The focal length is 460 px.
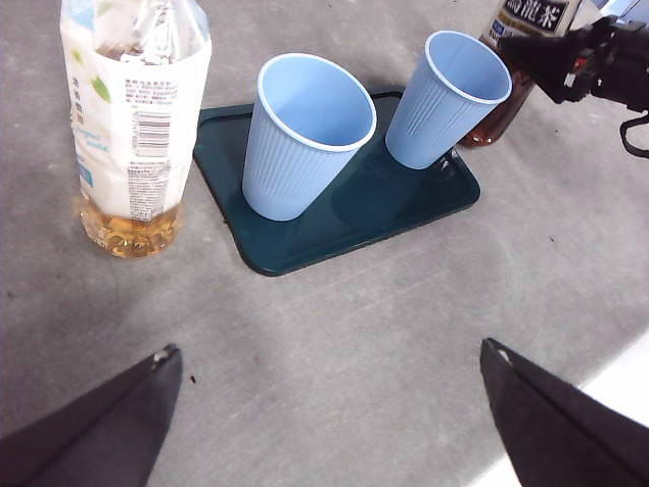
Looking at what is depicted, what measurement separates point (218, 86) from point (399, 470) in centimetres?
35.4

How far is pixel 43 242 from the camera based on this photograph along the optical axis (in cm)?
31.0

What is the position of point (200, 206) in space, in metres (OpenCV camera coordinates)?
(-0.096, -0.029, 0.364)

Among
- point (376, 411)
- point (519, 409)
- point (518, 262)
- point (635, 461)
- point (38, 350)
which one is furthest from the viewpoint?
point (518, 262)

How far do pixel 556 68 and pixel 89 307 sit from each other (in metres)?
0.42

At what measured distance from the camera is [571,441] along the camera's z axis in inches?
3.20

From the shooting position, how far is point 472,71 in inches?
16.83

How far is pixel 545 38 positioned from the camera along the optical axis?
1.344 ft

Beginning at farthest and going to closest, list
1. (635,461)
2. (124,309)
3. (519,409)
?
(124,309)
(519,409)
(635,461)

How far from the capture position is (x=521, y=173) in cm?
52.7

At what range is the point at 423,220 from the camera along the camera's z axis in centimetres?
43.1

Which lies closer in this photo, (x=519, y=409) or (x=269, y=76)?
(x=519, y=409)

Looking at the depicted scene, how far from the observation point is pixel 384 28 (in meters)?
0.57

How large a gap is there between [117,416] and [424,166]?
1.359ft

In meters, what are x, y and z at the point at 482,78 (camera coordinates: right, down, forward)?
(0.144, -0.151, 0.422)

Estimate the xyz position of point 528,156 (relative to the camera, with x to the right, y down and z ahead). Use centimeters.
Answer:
(24.2, -10.3, 54.6)

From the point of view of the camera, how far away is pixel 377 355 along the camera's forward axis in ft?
1.16

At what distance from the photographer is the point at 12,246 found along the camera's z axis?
303 mm

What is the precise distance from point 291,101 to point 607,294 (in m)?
0.38

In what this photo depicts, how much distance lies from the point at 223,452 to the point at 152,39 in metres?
0.23

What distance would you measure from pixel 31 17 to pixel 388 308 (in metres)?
0.39

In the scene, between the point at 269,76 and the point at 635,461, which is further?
the point at 269,76

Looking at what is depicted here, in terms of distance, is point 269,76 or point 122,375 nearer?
point 122,375
